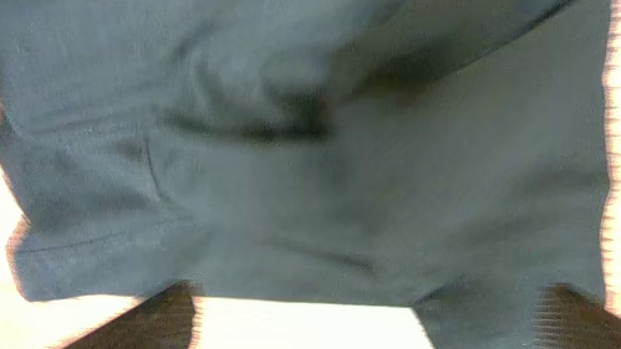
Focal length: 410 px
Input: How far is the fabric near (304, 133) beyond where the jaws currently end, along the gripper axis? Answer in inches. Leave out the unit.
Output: 5.8
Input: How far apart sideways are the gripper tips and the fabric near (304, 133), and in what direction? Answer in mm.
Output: left: 38
